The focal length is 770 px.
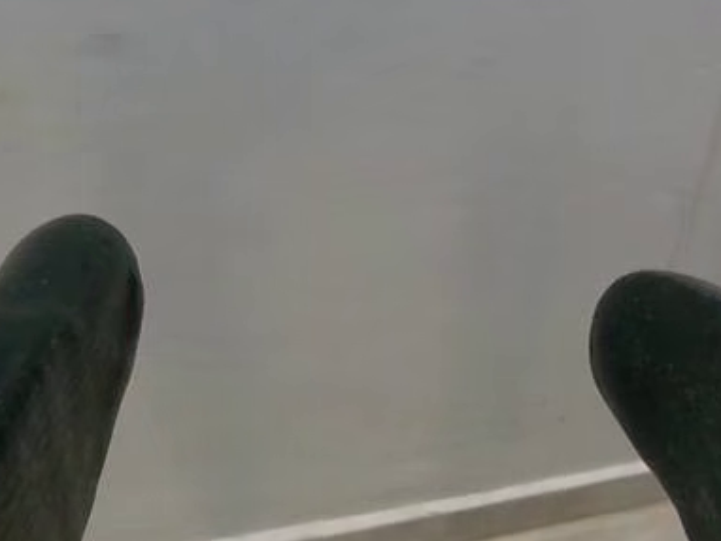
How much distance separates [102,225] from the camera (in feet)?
0.323

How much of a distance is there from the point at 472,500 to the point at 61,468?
0.849 metres

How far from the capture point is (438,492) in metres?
0.854

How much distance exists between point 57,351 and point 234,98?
0.467 meters

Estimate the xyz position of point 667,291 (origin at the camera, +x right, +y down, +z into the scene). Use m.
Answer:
(0.037, 0.002, 0.093)

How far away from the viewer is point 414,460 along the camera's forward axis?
81.1 cm

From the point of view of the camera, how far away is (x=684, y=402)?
0.284 feet

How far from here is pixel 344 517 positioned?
0.845 meters

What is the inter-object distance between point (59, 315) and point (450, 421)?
2.416 feet

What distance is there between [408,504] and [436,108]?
0.483 metres

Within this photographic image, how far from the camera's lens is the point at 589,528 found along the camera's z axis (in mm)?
930

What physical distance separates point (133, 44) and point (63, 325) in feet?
1.464

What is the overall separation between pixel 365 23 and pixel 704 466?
459mm

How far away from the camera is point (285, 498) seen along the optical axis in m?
0.801

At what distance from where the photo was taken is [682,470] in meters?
0.088

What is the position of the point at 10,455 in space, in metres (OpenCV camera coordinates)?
(-0.028, 0.015, 0.060)

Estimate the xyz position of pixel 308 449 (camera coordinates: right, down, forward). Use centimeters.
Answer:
(-5.3, 17.7, 76.3)

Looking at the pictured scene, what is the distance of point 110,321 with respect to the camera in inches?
3.41
